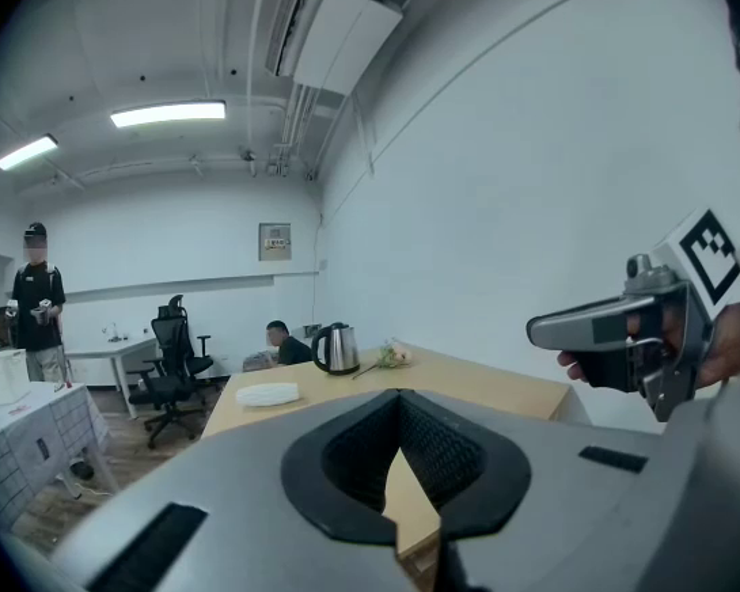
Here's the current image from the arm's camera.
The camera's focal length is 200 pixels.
Ranking the spot at pixel [421, 319] and the spot at pixel [462, 327] by depth, the farther comes out as the spot at pixel [421, 319].
The direct distance between the spot at pixel [318, 117] and the spot at pixel [421, 319] works out to 255.1 cm.
The distance from the spot at pixel [452, 219] to the spot at pixel [447, 194] is 12.6 cm.
Seen from the camera, the spot at pixel [452, 219] lies at a depth of 84.3 cm.
